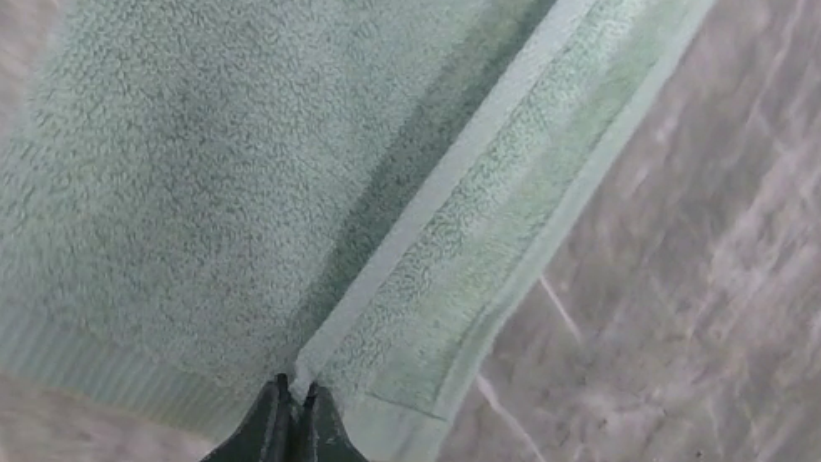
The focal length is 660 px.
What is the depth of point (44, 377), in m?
0.16
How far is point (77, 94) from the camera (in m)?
0.14
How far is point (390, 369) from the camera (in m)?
0.17
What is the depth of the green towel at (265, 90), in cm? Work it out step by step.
Physical size ~ 13.0 cm
Endpoints: (69, 0), (568, 229)
Size in pixels = sqrt((568 - 69)**2 + (229 - 0)**2) = 549 px
Distance = focal length * physical size / size in pixels = 660 * 13.0 / 549 = 15.6 cm
